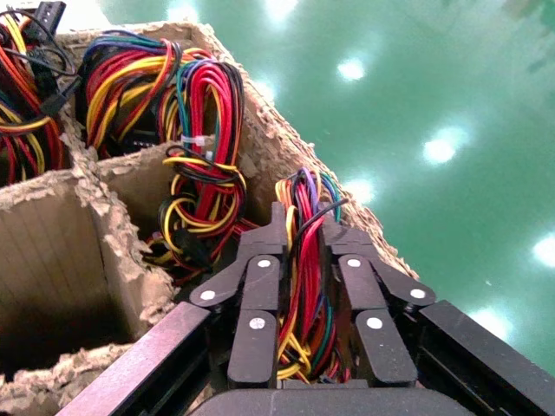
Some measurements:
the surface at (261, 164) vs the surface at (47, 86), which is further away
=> surface at (261, 164)
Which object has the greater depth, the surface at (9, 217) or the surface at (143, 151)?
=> surface at (143, 151)
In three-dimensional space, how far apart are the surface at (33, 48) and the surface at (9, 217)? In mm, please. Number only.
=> 85
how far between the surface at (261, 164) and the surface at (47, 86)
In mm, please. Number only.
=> 118
